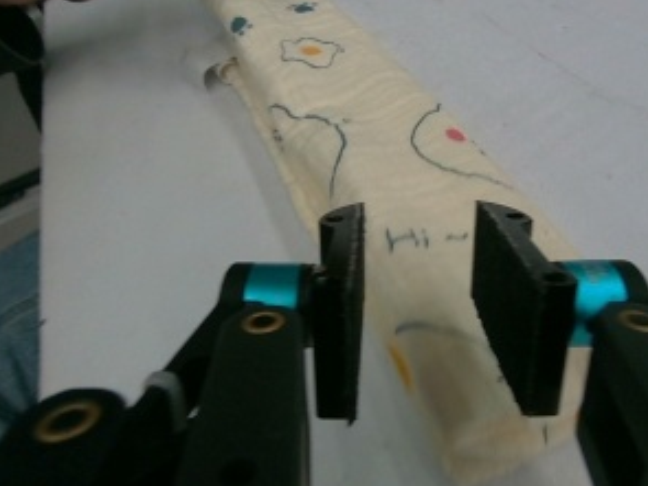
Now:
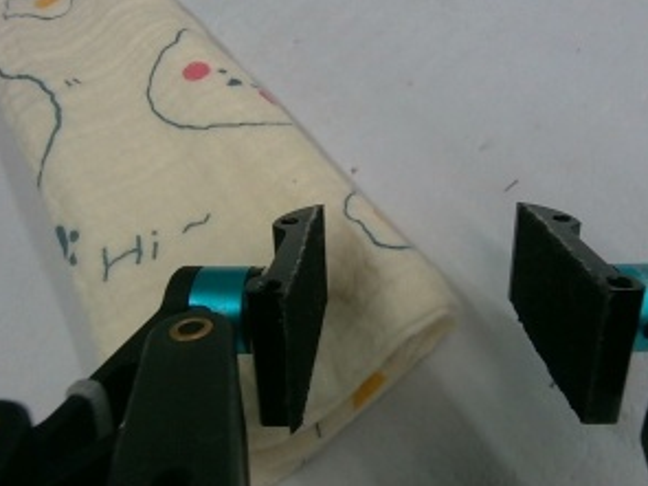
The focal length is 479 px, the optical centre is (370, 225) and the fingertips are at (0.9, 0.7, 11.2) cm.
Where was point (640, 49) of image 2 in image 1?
out of view
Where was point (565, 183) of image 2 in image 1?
out of view
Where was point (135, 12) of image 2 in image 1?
[397, 81]
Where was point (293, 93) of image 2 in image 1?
[505, 167]
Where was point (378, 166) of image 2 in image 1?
[582, 239]
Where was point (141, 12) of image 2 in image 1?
[402, 82]
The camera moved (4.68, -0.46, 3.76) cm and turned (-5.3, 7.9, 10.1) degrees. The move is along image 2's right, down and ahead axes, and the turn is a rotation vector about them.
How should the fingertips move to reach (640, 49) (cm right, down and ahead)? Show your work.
Match in image 1: out of view, so can't triangulate
Estimated depth ≈ 13.8 cm
Right of the camera = (x - centre x) · depth / focal length = (640 - 370) · 13.8 / 479 = 7.8 cm
Down from the camera = (y - centre y) · depth / focal length = (49 - 225) · 13.8 / 479 = -5.1 cm
From the fingertips = (right, down, depth) - fingertips = (7.8, -5.1, 13.8) - (0.9, 0.7, 11.2) = (6.9, -5.8, 2.6) cm
Between the fingers? no
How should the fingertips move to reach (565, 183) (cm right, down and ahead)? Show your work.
Match in image 1: out of view, so can't triangulate
Estimated depth ≈ 12.3 cm
Right of the camera = (x - centre x) · depth / focal length = (565 - 370) · 12.3 / 479 = 5.0 cm
Down from the camera = (y - centre y) · depth / focal length = (183 - 225) · 12.3 / 479 = -1.1 cm
From the fingertips = (right, down, depth) - fingertips = (5.0, -1.1, 12.3) - (0.9, 0.7, 11.2) = (4.1, -1.8, 1.1) cm
Between the fingers? no
